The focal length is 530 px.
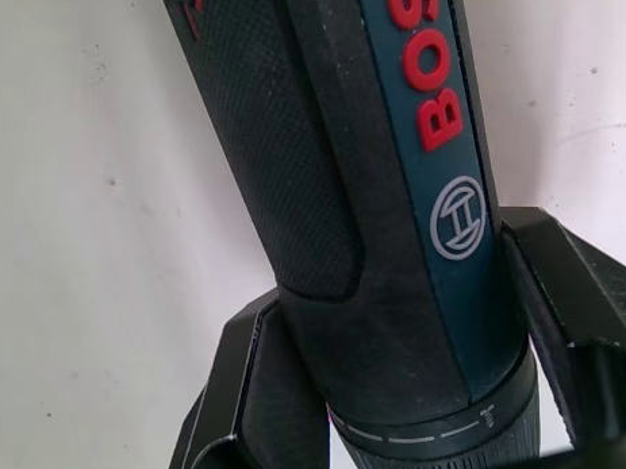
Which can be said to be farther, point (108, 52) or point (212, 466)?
point (108, 52)

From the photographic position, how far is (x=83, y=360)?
12.8cm

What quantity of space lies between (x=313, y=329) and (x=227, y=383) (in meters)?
0.014

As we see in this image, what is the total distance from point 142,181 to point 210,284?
26 mm

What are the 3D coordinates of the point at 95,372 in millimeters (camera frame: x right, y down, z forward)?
(-51, 32, 130)

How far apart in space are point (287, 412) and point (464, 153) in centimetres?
4.4

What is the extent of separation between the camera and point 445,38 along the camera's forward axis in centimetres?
6.4

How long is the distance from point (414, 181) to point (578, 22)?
0.167 ft

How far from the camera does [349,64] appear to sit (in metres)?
0.060

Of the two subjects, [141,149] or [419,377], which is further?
[141,149]

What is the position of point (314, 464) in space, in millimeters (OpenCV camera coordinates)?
(0, 35, 81)

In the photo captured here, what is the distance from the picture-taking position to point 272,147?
6.7cm

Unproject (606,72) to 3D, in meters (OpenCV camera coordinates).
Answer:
(0.053, -0.030, 0.092)

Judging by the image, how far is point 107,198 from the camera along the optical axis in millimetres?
108

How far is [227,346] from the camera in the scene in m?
0.080

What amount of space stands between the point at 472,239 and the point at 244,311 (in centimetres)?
3.7

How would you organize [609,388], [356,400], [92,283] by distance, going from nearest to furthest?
[609,388]
[356,400]
[92,283]

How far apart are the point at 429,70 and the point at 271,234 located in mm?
30

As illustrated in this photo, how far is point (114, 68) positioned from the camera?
9.7 centimetres

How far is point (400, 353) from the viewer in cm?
7.4

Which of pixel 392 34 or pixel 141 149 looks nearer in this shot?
pixel 392 34

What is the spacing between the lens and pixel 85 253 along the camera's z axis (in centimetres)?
11.4

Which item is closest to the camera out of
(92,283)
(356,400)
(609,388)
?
(609,388)
